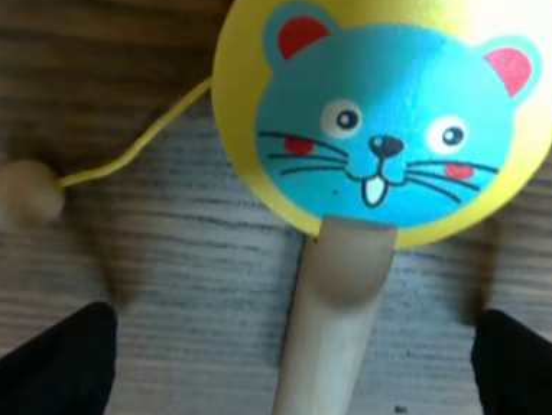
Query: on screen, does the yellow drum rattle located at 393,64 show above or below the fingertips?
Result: above
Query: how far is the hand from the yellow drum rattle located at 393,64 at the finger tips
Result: about 58 mm
